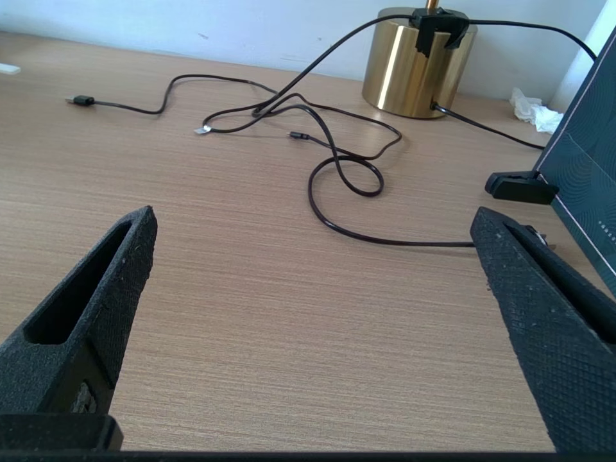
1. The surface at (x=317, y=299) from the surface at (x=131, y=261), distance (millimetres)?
190 mm
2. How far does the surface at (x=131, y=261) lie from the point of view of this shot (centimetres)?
9.6 cm
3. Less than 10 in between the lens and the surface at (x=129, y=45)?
No
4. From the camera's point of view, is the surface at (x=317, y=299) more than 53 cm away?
No
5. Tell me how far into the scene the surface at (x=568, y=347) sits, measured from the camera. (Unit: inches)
3.2 in
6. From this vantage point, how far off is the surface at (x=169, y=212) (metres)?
0.321 m
